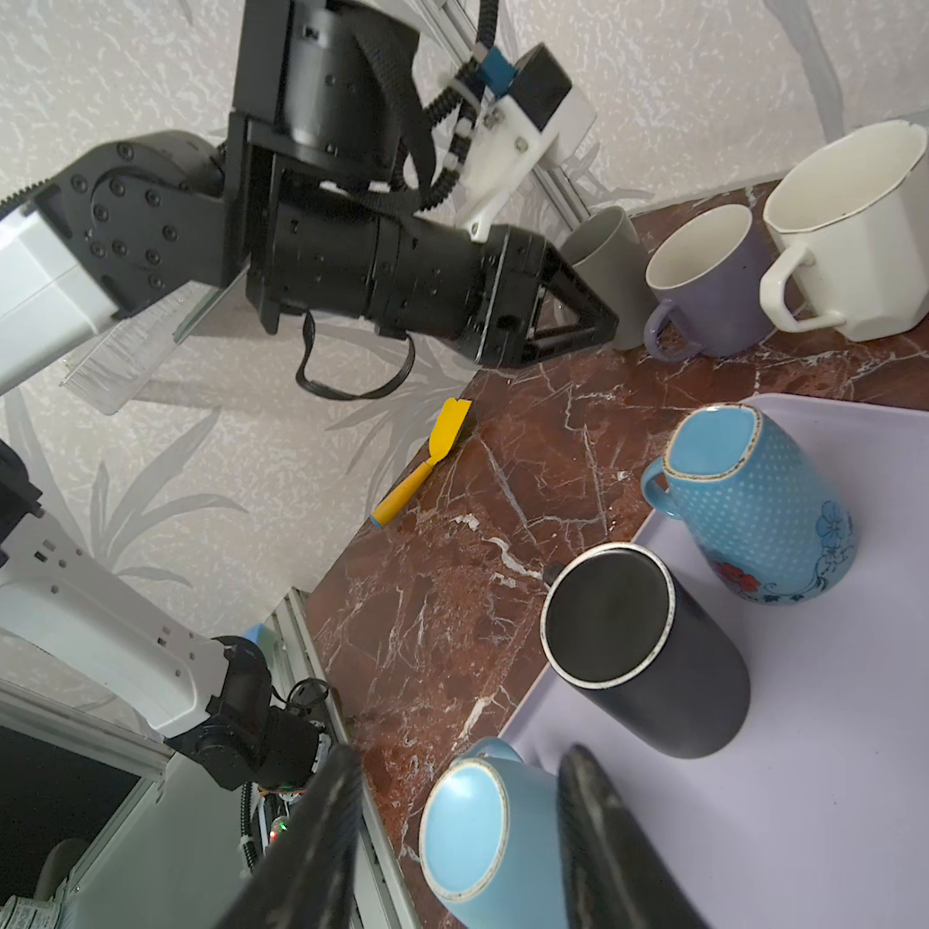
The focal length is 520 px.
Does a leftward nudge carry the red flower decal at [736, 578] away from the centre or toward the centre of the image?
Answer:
toward the centre
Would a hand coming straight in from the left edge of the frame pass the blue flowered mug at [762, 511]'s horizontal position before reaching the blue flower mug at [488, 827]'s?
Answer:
no
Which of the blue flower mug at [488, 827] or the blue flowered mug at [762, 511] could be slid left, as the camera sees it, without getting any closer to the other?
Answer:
the blue flower mug
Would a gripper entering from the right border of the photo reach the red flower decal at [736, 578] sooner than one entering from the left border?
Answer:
yes
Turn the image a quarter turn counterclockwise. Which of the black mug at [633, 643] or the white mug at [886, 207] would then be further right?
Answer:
the black mug
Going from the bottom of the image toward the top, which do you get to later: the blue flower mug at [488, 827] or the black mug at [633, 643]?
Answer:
the black mug
